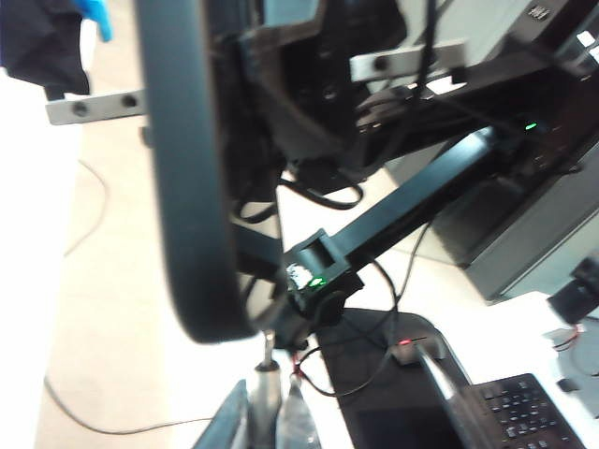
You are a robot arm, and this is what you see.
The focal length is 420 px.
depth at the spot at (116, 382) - 1183 mm
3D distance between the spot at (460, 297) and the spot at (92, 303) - 2801 mm
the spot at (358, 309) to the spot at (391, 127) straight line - 413 mm
